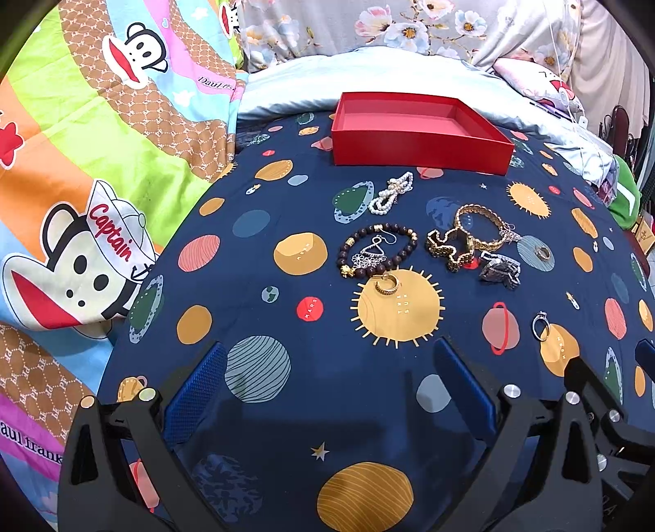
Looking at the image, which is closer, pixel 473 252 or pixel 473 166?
pixel 473 252

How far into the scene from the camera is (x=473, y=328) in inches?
6.12

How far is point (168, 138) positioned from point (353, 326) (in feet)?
1.428

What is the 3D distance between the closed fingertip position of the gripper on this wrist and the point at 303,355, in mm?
41

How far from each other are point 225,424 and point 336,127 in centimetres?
34.9

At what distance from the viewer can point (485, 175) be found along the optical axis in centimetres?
26.9

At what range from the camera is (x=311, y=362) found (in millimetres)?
155

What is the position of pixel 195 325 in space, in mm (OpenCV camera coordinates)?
(-106, 48, 179)

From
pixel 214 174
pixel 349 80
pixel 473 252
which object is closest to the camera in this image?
pixel 473 252

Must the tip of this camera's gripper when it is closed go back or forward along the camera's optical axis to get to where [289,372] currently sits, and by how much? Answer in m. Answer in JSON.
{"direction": "forward", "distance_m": 0.021}

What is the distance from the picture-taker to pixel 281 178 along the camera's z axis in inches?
11.89

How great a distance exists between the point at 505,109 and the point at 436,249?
0.546 m

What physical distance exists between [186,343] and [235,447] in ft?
0.294

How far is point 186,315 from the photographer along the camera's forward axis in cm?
18.5

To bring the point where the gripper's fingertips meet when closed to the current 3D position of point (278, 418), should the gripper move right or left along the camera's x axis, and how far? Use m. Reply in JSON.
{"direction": "left", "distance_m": 0.030}

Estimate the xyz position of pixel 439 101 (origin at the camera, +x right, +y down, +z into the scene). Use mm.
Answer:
(226, -332, 391)

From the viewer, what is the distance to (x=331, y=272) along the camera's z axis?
200 mm

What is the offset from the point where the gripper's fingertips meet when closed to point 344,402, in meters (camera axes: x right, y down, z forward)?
(0.010, 0.048, 0.006)

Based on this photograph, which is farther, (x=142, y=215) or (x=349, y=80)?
(x=349, y=80)

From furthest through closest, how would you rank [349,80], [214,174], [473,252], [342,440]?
[349,80]
[214,174]
[473,252]
[342,440]

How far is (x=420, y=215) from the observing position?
23.5 cm

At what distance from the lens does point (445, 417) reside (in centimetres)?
12.1

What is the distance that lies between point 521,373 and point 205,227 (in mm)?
326

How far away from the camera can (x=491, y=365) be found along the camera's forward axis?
13.6 cm

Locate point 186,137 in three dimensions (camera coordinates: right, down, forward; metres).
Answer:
(-0.259, -0.237, 0.366)

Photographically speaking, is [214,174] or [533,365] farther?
[214,174]

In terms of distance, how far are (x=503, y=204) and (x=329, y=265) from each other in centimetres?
21.6
